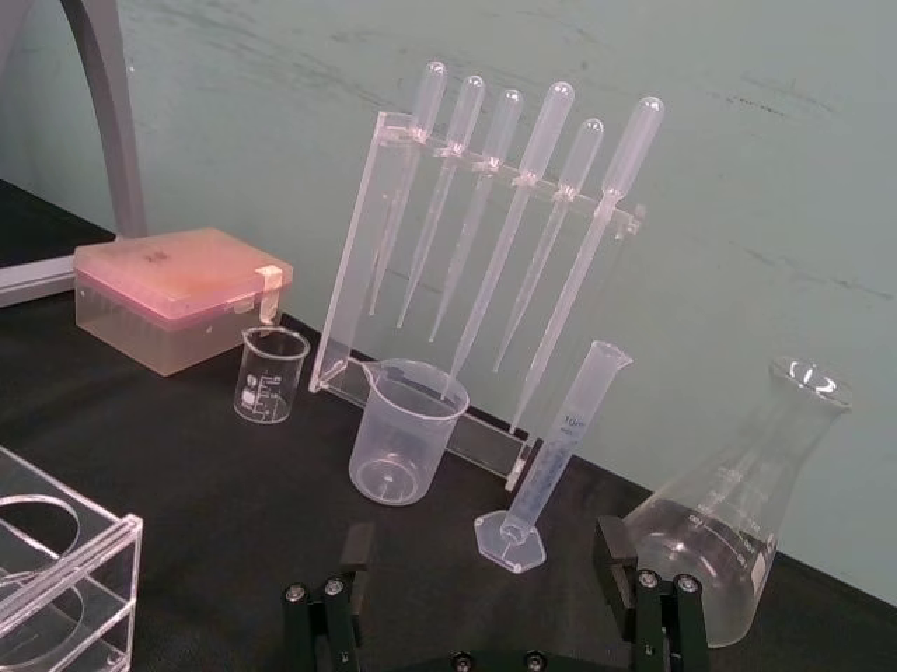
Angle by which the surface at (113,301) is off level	88°
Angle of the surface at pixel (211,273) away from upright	89°
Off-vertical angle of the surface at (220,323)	4°
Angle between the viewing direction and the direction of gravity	65°
